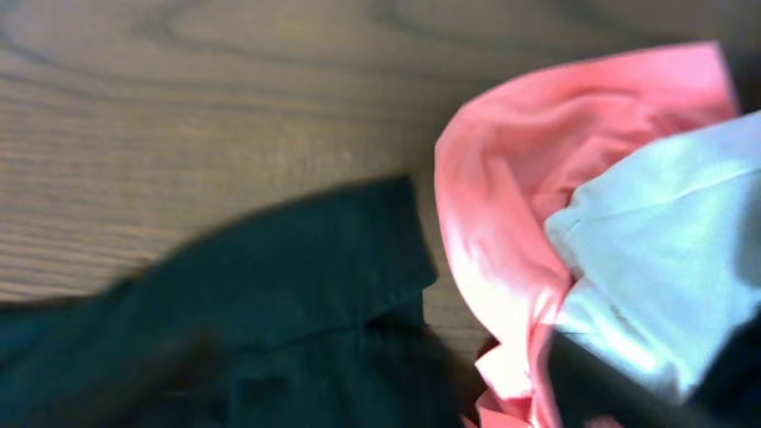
Prompt: From the wrist camera view, how far is the garment at (540, 134) from the fingertips?
Response: ~139 millimeters.

Prompt: What is the separation between the fingertips and the dark cloth at (728, 392)?
Response: ~128 millimeters.

